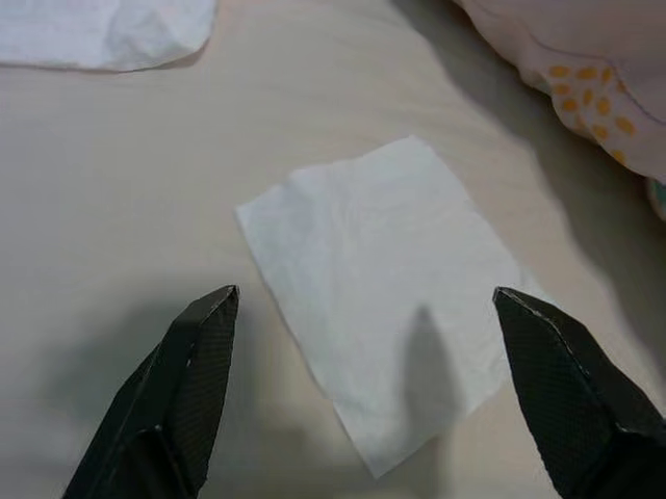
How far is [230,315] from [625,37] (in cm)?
15.7

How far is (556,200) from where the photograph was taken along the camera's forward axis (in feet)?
0.64

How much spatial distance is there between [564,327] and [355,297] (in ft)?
0.27

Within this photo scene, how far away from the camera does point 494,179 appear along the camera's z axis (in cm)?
19.5

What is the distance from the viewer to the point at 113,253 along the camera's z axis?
0.15m

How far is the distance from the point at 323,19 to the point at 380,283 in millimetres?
150

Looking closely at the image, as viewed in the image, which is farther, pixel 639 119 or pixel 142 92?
pixel 142 92

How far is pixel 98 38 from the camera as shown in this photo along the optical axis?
7.30 inches

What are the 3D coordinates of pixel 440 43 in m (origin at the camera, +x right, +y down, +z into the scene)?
(0.057, -0.110, 0.226)

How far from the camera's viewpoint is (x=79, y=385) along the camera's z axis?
13.7 cm

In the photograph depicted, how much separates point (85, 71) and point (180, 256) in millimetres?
101

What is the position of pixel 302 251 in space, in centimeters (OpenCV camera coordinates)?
(-1.3, 0.2, 16.2)

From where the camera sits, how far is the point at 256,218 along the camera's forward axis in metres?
0.17

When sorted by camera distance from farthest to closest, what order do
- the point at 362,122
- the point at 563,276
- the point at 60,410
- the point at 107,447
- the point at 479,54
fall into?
the point at 479,54, the point at 362,122, the point at 563,276, the point at 60,410, the point at 107,447

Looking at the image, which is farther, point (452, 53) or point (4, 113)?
point (452, 53)

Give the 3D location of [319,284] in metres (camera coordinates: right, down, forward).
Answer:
(-0.006, 0.014, 0.157)

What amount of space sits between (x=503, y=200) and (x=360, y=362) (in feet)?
0.33

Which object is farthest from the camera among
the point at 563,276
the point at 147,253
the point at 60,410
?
the point at 563,276

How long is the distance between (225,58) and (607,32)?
0.16m

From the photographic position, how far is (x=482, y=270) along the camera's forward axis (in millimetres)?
171

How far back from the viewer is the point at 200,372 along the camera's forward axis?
3.11 inches

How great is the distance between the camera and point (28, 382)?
13.5 cm

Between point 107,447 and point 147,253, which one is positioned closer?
point 107,447
